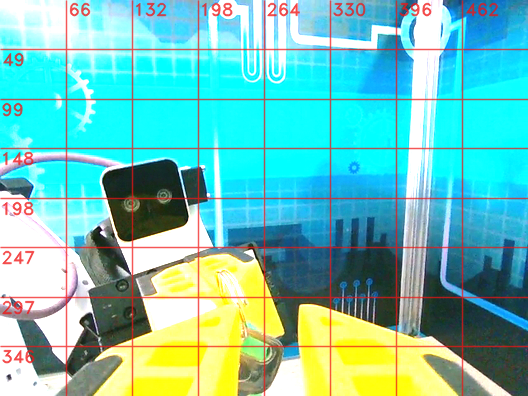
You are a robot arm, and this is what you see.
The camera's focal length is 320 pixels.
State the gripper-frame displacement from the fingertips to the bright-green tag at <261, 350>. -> 0 centimeters left, then 3 centimeters down, then 2 centimeters forward
